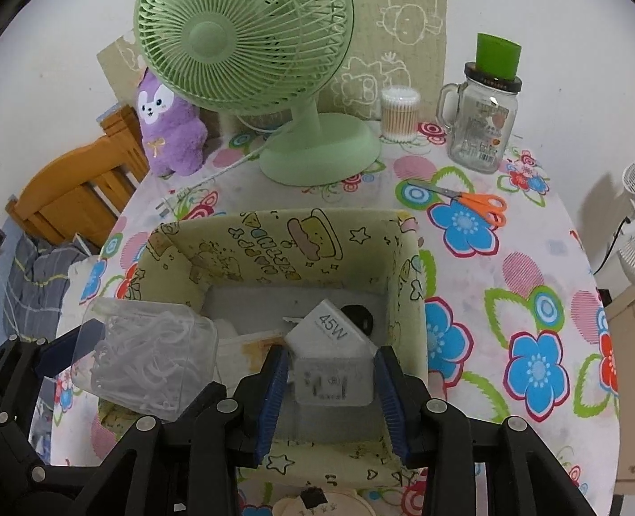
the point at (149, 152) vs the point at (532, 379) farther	the point at (149, 152)
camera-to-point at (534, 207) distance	11 inches
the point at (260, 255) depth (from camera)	8 inches
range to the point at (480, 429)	2 inches
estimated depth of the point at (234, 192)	14 inches
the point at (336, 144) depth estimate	14 inches
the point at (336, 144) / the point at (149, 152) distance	12 inches
